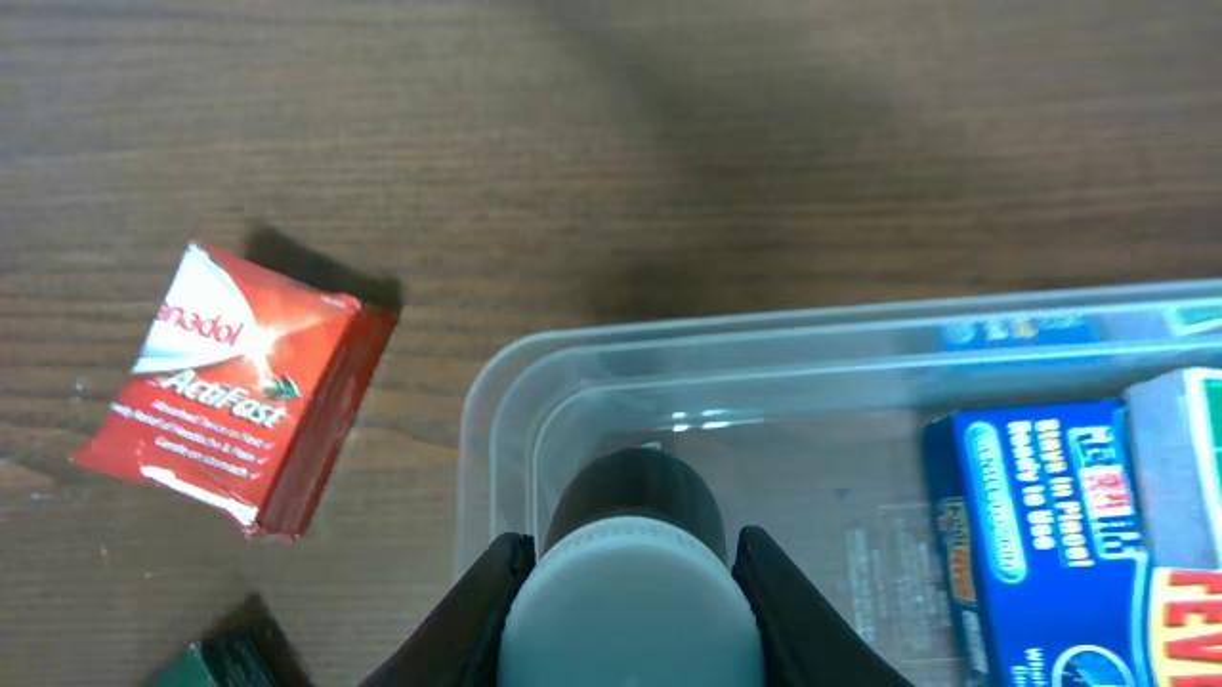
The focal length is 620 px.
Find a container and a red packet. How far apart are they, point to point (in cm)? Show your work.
Container: pixel (791, 397), depth ≈ 21.0 cm
Red packet: pixel (235, 403), depth ≈ 19.4 cm
Difference across the image ≈ 17.9 cm
Depth difference = 21.0 - 19.4 = 1.6 cm
Total distance = √(difference across the image² + depth difference²) = √(17.9² + 1.6²) = 18.0 cm
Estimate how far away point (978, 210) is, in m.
0.230
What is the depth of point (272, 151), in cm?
25.8
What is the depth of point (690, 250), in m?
0.235
